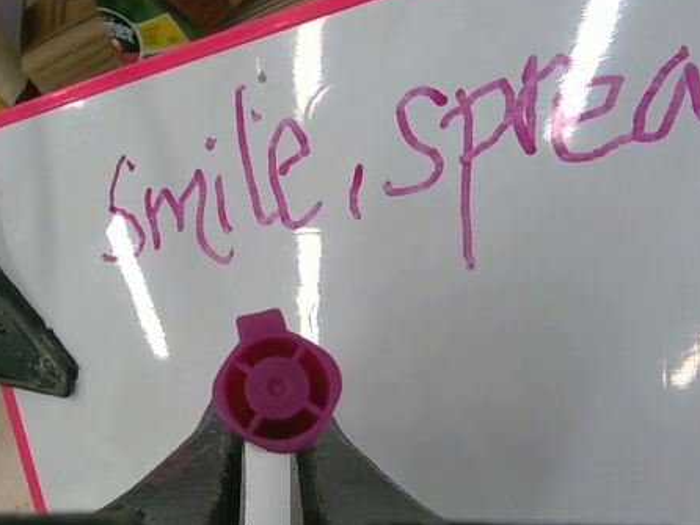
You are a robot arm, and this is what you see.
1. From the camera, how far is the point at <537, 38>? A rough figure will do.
18cm
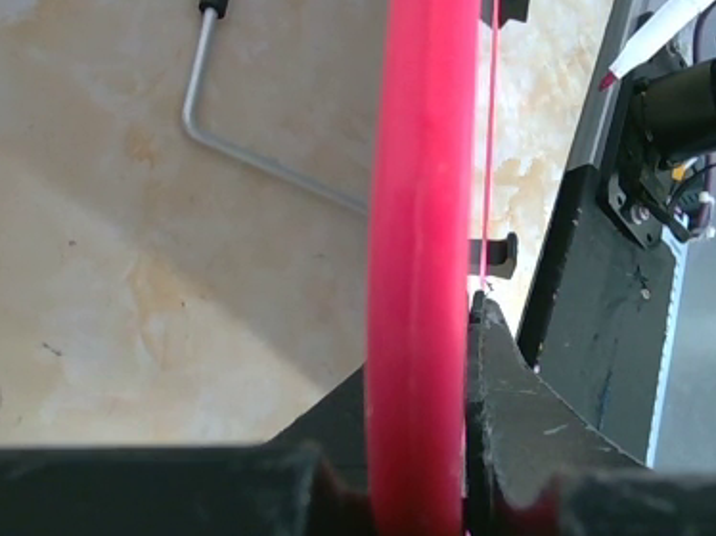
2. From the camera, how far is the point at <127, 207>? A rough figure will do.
26cm
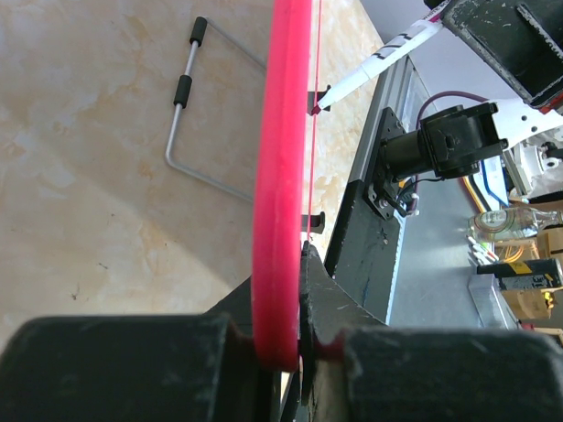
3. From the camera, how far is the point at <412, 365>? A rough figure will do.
3cm
